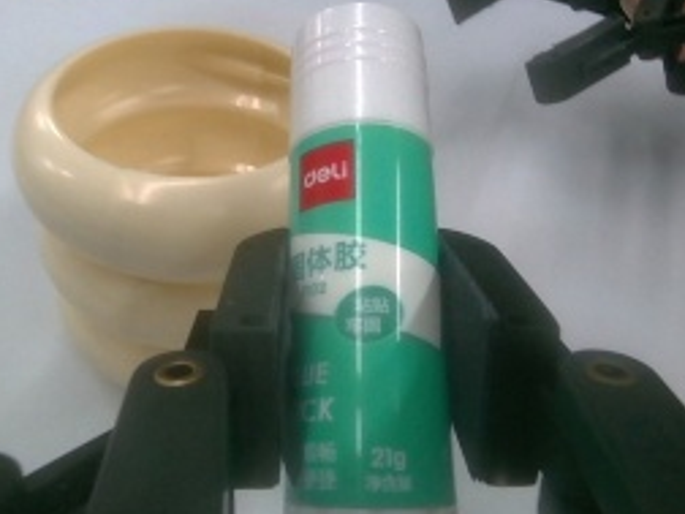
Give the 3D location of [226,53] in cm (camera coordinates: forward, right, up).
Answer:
(20.5, -4.1, 7.2)

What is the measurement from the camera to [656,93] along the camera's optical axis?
424 mm

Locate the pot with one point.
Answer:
(150, 175)

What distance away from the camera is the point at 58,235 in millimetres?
156

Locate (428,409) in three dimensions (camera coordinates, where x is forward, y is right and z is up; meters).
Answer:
(0.073, 0.010, -0.019)

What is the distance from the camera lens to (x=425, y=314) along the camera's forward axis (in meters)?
0.077

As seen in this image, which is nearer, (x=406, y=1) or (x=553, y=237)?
(x=553, y=237)

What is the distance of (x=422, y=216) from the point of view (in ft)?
0.270

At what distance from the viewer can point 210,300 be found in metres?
0.168

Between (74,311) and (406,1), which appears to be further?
(406,1)

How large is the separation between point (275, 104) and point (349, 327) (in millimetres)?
156

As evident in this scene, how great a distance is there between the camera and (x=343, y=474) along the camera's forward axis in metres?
0.068

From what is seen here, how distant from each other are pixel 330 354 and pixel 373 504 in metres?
0.018

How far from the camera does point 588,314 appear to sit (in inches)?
10.66

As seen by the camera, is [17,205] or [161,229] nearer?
[161,229]

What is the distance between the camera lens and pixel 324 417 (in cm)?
7.1

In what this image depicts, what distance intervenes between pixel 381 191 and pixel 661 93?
42.2cm

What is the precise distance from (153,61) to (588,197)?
241mm
